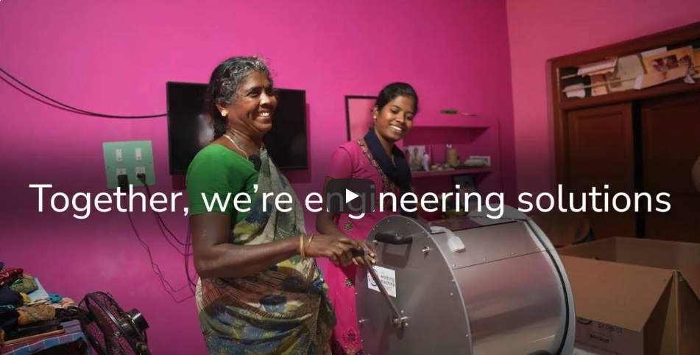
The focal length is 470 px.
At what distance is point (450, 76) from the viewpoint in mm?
3811

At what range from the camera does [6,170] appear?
2.13 metres

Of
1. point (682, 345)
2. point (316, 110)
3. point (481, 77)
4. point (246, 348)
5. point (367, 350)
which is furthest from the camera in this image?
point (481, 77)

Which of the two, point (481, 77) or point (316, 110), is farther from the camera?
point (481, 77)

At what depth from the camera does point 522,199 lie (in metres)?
4.22

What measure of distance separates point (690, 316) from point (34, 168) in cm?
298

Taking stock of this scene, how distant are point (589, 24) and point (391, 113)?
94.8 inches

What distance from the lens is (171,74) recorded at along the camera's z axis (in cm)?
249

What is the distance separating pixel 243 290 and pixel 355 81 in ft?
7.58

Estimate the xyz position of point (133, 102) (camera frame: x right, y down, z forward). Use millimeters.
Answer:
(-1095, -378, 2396)

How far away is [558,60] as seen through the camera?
387cm

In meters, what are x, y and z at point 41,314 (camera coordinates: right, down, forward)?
(-1.00, 0.45, 1.54)

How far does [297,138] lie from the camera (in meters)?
2.83

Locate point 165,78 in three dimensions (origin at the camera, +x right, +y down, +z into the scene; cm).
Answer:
(-96, -52, 248)

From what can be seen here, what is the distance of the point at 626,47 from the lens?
3.44 metres

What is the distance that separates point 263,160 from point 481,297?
71 cm

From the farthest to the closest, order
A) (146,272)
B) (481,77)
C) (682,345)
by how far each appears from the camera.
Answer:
(481,77), (146,272), (682,345)

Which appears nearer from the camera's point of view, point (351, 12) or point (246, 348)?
point (246, 348)

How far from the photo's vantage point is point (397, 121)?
212 centimetres

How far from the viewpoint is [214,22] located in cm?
264

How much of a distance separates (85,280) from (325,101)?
1.68m

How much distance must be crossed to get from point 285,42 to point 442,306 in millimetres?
2062

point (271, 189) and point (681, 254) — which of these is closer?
point (271, 189)
